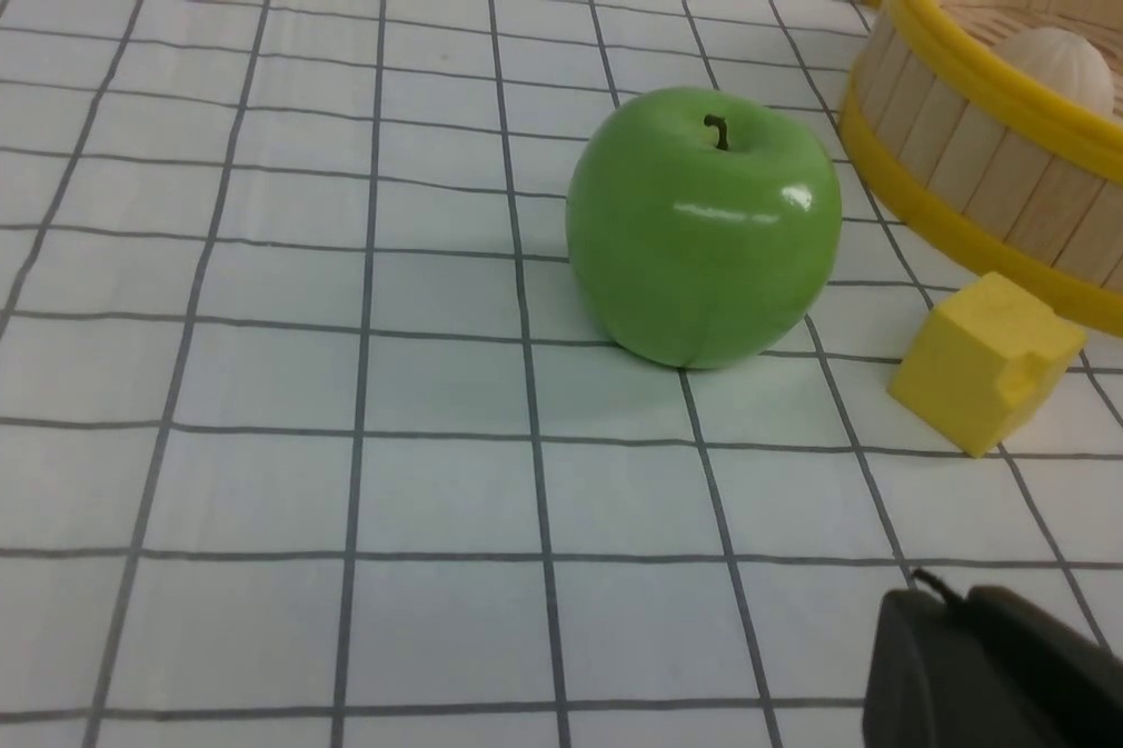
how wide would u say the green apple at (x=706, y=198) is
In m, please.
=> 0.077 m or so.
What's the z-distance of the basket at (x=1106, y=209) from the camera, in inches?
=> Somewhere near 13.0 in.
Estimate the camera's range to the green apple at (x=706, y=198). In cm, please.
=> That's 25.9 cm.
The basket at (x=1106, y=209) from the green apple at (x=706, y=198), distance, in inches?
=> I get 6.2 in.
